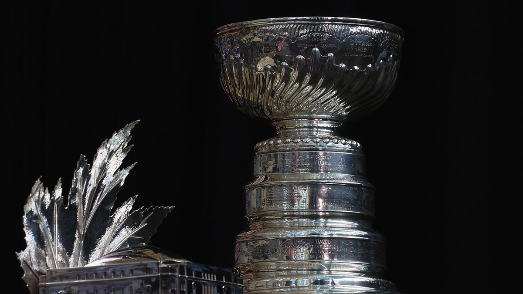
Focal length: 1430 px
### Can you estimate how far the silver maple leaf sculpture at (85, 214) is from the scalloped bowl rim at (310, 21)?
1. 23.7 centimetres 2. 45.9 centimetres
2

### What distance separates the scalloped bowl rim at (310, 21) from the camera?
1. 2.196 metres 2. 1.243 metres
1

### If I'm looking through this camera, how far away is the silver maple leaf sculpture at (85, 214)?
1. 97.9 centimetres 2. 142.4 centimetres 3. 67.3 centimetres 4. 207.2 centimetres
4

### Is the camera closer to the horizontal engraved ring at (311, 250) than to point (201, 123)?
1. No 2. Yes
2

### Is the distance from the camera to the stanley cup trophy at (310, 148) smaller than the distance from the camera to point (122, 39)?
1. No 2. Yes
2

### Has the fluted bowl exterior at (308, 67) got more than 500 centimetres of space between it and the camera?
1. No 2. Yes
1

